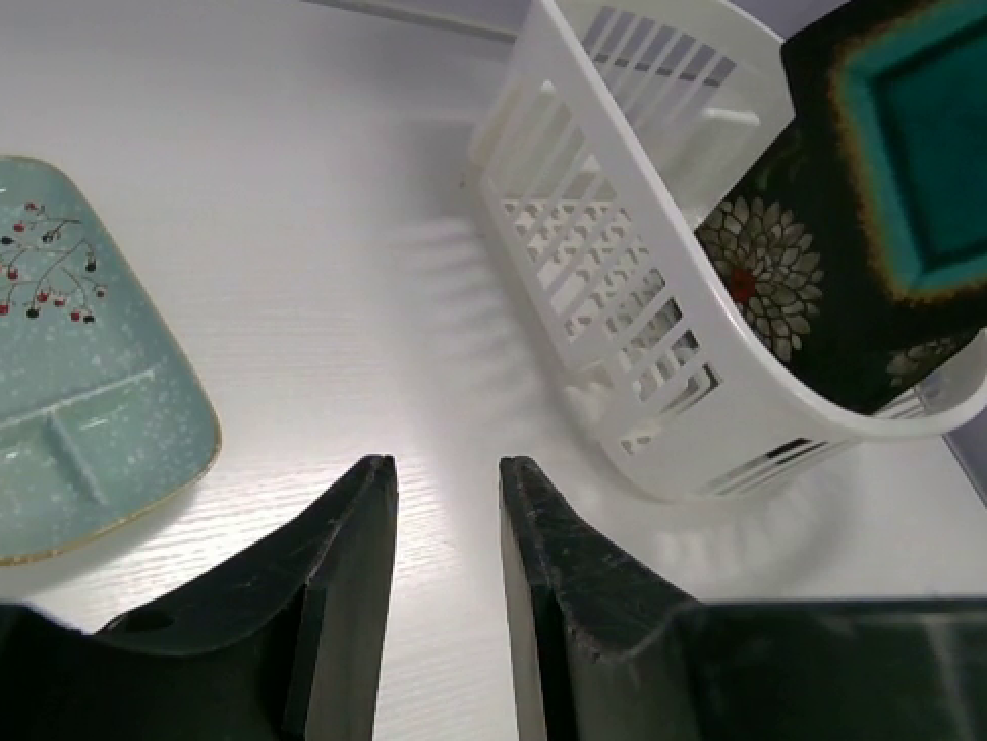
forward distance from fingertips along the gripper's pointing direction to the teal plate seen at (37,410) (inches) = 5.4
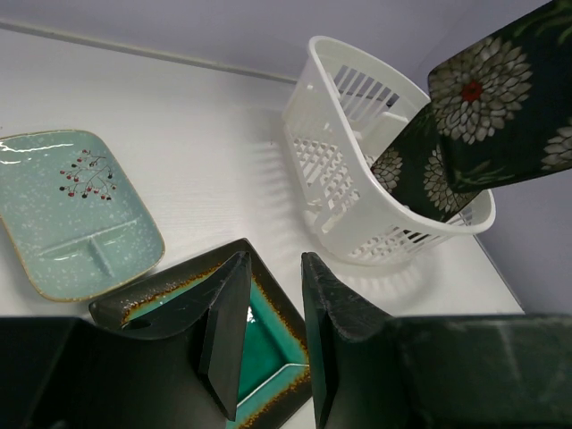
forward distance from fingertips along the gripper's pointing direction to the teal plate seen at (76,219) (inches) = 6.1
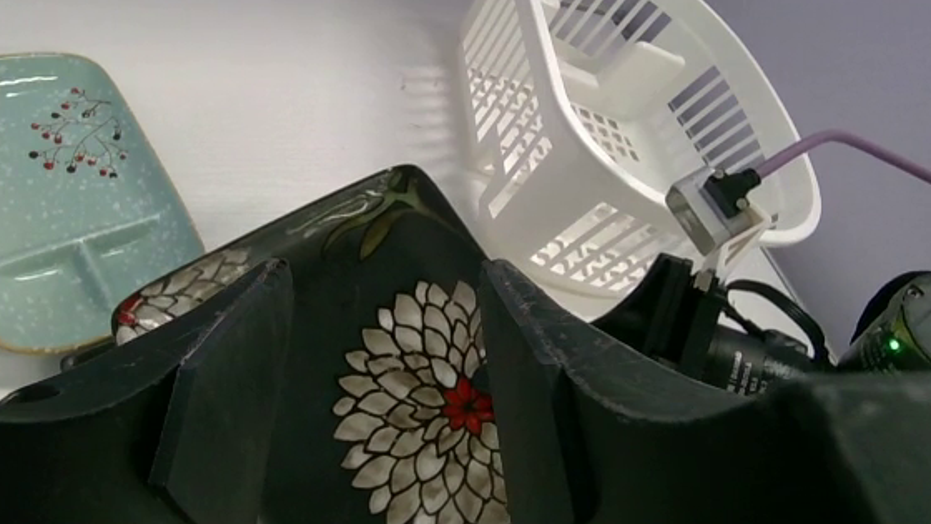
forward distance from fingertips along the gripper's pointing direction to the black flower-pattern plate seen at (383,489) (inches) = 0.3
